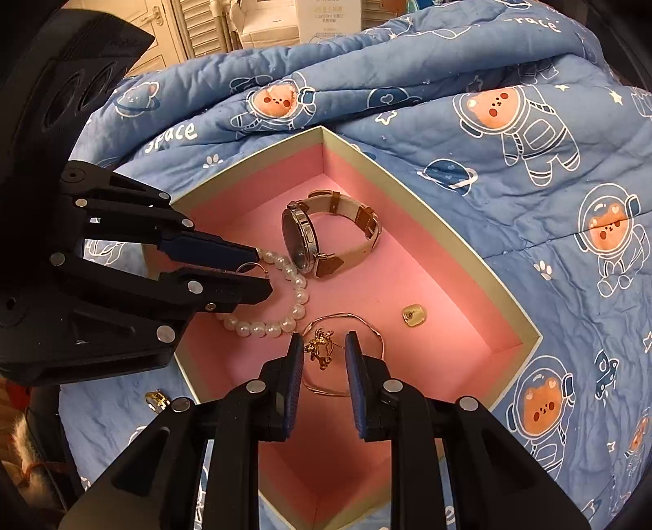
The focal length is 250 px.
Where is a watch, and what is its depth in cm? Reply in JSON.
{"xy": [300, 234], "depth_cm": 13.4}
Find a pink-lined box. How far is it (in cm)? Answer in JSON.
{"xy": [322, 479], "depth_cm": 10.7}
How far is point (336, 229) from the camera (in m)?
0.176
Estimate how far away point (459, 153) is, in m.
0.172
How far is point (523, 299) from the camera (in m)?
0.145
